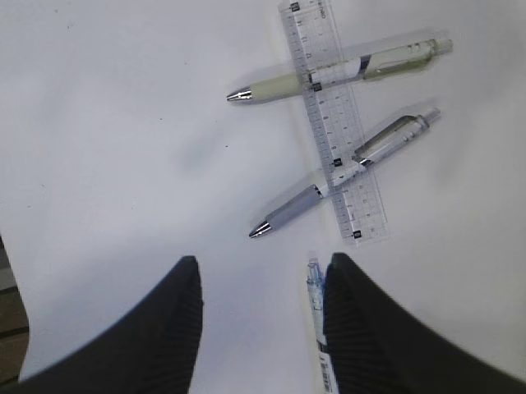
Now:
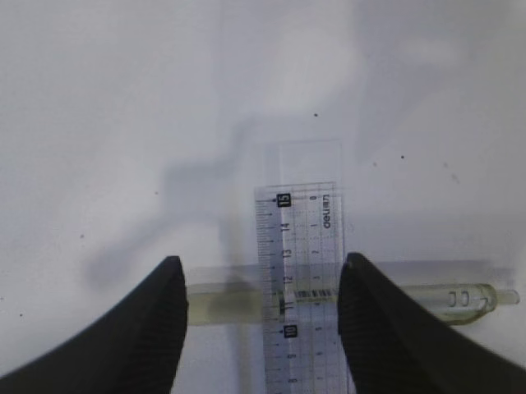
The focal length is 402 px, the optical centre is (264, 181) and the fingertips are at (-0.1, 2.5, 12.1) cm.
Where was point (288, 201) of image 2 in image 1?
[297, 7]
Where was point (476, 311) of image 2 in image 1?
[426, 55]
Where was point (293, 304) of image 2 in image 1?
[315, 68]
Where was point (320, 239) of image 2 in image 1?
[321, 25]
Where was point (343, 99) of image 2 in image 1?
out of view
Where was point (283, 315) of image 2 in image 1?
[311, 81]
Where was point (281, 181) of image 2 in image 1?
out of view
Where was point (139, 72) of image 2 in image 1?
out of view
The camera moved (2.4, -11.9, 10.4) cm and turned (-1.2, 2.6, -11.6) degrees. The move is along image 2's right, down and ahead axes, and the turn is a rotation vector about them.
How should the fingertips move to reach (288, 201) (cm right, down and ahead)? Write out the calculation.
In image 1: (297, 7)
Lens distortion: small
Without the rotation = (297, 7) rotated by (1.2, -2.6, 11.6) degrees = (314, 6)
Parallax in y = 6 - 201 = -195 px
Pixels from centre = 6 - 181 = -175 px
Depth = (focal length × move down - pixels from centre × move ahead) / parallax = (402 × (-11.9) - (-175) × 10.4) / (-195) = (-4783.8 - (-1820)) / (-195) = -2963.8 / (-195) = 15.2 cm
Right of the camera = (x - centre x) × depth / focal length = (288 - 264) × 15.2 / 402 = 0.9 cm
Down from the camera = (y - centre y) × depth / focal length = (201 - 181) × 15.2 / 402 = 0.8 cm
Offset = (right, down, depth) - fingertips = (0.9, 0.8, 15.2) - (-0.1, 2.5, 12.1) = (1.0, -1.7, 3.1) cm
Between the fingers? no
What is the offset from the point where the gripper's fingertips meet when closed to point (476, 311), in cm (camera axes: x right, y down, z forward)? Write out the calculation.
In image 1: (426, 55)
Lens distortion: small
Without the rotation = (426, 55) rotated by (1.2, -2.6, 11.6) degrees = (429, 81)
Parallax in y = 81 - 311 = -230 px
Pixels from centre = 81 - 181 = -100 px
Depth = (focal length × move down - pixels from centre × move ahead) / parallax = (402 × (-11.9) - (-100) × 10.4) / (-230) = (-4783.8 - (-1040)) / (-230) = -3743.8 / (-230) = 16.3 cm
Right of the camera = (x - centre x) × depth / focal length = (476 - 264) × 16.3 / 402 = 8.6 cm
Down from the camera = (y - centre y) × depth / focal length = (311 - 181) × 16.3 / 402 = 5.3 cm
Offset = (right, down, depth) - fingertips = (8.6, 5.3, 16.3) - (-0.1, 2.5, 12.1) = (8.7, 2.8, 4.2) cm
Between the fingers? no
